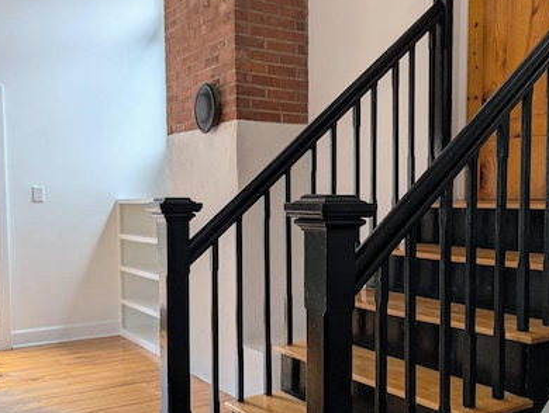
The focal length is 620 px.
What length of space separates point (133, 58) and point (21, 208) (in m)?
1.55

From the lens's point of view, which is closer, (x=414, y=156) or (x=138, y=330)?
(x=414, y=156)

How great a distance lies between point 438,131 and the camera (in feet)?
9.42

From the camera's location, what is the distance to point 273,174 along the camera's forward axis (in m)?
2.44

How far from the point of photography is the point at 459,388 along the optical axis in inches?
72.2

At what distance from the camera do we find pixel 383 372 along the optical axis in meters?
1.48

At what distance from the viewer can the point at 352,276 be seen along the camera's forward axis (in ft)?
4.60

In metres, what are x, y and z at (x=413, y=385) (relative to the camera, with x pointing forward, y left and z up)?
(1.54, -0.35, -0.46)

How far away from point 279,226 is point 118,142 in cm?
224

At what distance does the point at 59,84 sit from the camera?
16.5 feet

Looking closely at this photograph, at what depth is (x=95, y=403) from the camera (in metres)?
3.45

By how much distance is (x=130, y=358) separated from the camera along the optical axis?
175 inches

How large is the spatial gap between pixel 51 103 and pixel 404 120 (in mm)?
3064

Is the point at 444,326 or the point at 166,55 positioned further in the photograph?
the point at 166,55

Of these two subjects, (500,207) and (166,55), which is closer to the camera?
(500,207)

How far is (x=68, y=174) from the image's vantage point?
507 centimetres

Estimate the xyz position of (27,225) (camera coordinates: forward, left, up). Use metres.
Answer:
(4.91, 1.91, -0.15)

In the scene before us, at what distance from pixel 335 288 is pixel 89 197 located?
13.6 ft

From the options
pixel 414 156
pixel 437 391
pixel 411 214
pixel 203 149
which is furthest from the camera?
pixel 203 149

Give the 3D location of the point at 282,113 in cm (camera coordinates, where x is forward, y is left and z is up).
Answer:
(369, -5, 55)

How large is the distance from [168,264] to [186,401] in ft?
1.65

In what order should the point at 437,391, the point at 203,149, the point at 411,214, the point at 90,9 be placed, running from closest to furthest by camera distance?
the point at 411,214
the point at 437,391
the point at 203,149
the point at 90,9

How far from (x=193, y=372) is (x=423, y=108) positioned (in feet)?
7.28
